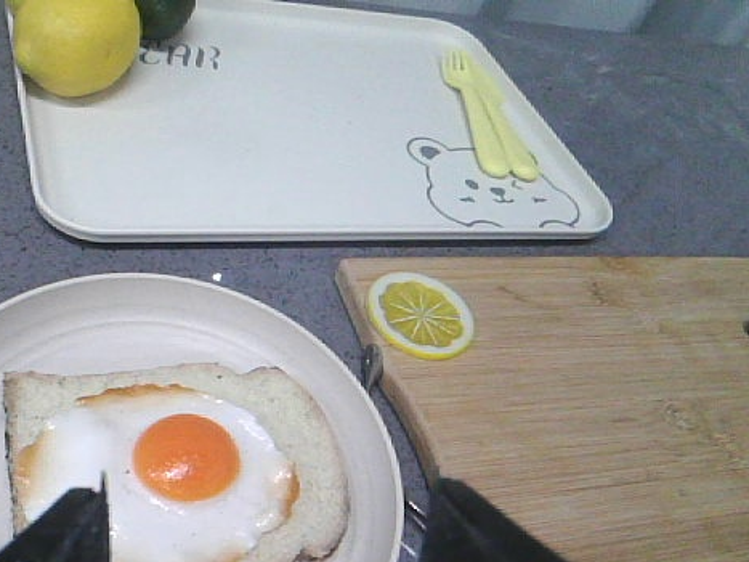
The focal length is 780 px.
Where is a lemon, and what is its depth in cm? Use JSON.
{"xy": [74, 47], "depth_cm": 44.9}
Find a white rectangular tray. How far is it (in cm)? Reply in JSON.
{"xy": [284, 121], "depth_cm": 53.1}
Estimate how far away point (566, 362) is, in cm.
41.8
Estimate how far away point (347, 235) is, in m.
0.45
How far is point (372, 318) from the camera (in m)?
0.40
